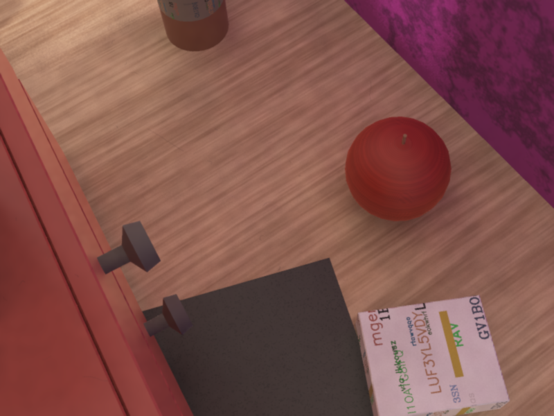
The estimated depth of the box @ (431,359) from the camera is 470 mm.
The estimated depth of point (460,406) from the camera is 455 mm.
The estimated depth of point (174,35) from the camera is 625 mm.
